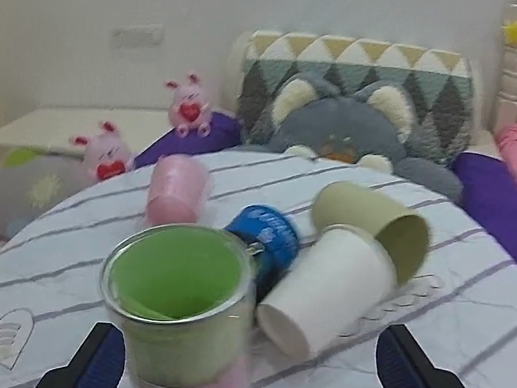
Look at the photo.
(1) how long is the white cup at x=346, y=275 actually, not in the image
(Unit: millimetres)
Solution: About 103 millimeters
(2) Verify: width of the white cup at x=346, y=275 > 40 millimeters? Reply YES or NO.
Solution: YES
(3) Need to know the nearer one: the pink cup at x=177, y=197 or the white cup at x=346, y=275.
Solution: The white cup
